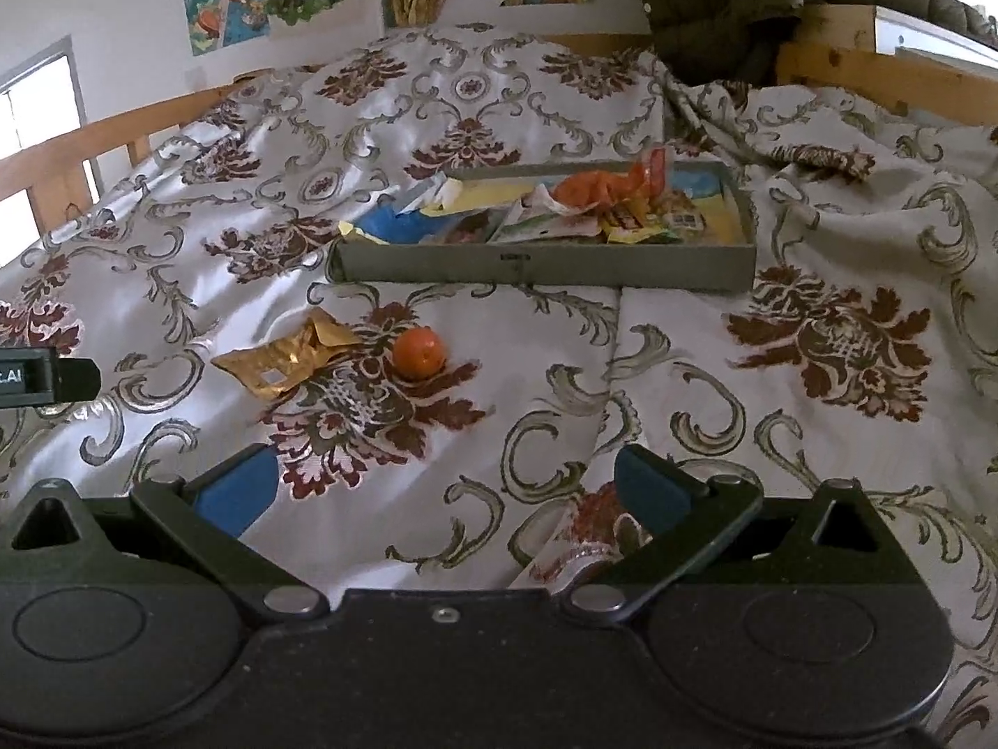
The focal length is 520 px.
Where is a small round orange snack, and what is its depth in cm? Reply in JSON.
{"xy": [418, 352], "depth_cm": 33.5}
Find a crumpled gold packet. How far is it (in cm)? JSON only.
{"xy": [291, 355], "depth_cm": 34.4}
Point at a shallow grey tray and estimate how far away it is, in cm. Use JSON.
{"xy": [538, 264], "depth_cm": 39.6}
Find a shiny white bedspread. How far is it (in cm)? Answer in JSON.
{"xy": [371, 177], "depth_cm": 69.7}
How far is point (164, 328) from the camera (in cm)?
38.4
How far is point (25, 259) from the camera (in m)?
0.412
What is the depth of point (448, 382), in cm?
32.2
